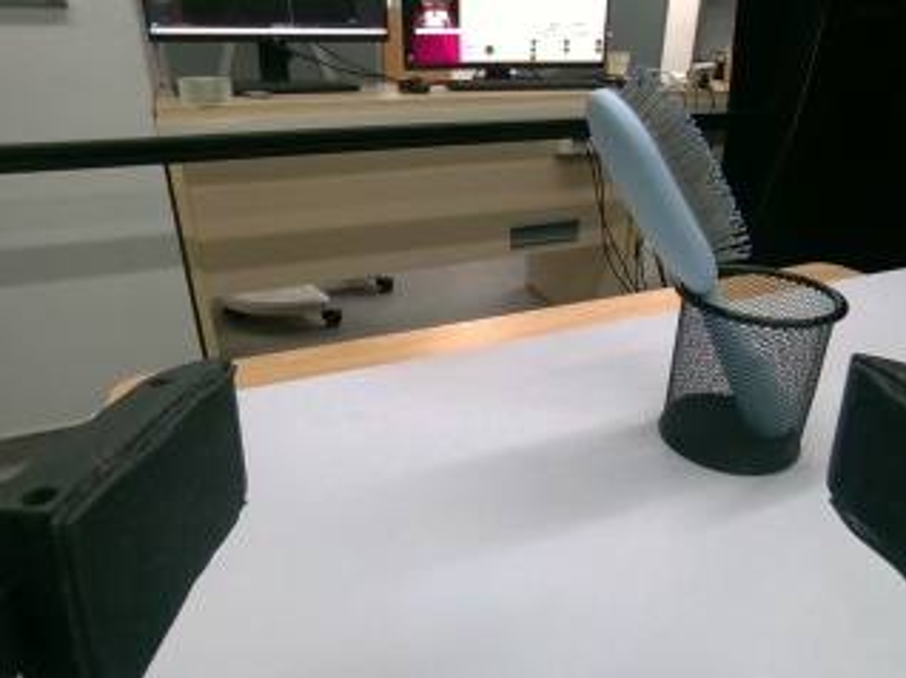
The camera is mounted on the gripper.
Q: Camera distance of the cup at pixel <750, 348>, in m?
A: 0.318m, roughly.
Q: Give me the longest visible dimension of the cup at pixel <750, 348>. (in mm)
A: Around 125mm, longest side.
